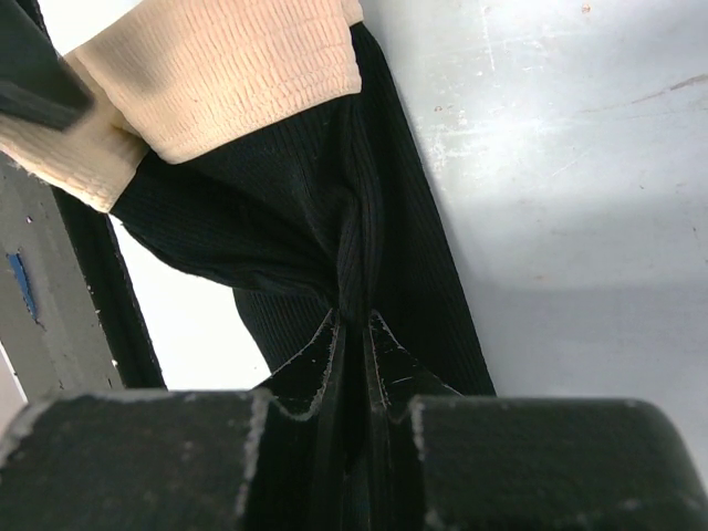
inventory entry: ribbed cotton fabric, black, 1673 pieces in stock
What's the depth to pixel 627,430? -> 0.032m
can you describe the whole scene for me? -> a gripper reaches in from the bottom and holds a black ribbed cloth by a gathered fold, with a peach-colored ribbed section at the top. a scratched, pale grey surface fills the right side. on the left there's a bright white area, a dark strip and a worn grey surface with a small blue mark.
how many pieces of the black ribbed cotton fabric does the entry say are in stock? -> the entry lists 1673 pieces in stock.
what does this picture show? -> a dark gripper is pinching a piece of ribbed fabric over a scuffed, light-colored surface.
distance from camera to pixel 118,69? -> 0.110m
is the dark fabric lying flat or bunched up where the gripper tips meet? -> bunched up
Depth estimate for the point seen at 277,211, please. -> 0.132m
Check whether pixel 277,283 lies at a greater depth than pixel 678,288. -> yes
